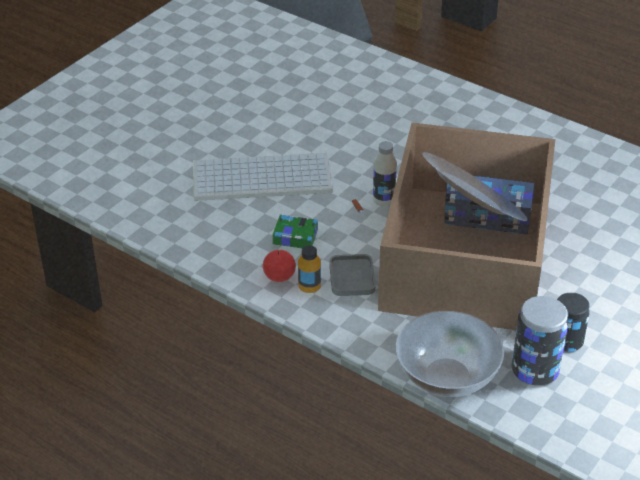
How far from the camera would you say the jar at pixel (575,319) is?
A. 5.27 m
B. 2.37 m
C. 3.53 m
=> B
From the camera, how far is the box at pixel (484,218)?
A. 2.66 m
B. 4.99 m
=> A
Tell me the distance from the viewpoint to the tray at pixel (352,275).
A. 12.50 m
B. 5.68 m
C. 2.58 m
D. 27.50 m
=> C
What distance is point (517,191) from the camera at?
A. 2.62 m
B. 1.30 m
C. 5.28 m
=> A
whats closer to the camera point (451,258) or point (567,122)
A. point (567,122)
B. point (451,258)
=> B
